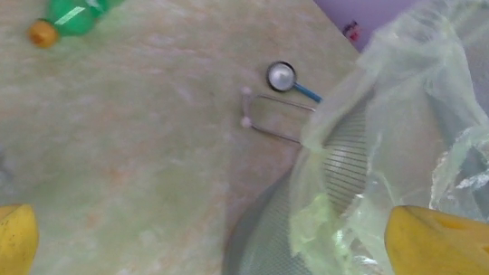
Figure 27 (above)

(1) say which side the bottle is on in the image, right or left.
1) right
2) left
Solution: 2)
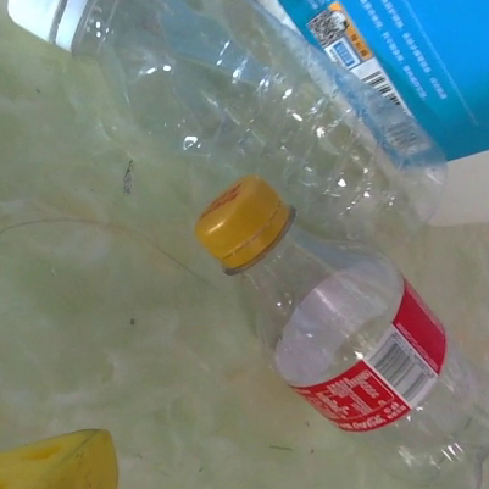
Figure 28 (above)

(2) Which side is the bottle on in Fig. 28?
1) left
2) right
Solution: 2)
